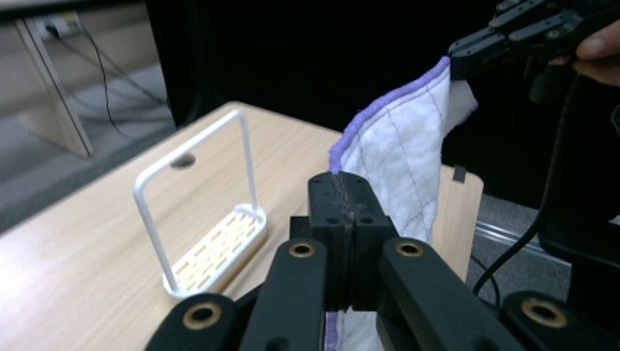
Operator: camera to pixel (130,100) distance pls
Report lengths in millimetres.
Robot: Approx. 2146 millimetres
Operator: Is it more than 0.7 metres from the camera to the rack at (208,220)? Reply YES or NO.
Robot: NO
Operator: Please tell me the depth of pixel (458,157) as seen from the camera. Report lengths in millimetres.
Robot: Approx. 1300 millimetres
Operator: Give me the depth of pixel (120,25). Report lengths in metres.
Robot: Approx. 1.585 metres
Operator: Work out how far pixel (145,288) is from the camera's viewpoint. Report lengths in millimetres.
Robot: Approx. 395 millimetres
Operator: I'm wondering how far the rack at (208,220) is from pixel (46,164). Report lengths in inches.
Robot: Approx. 63.8 inches
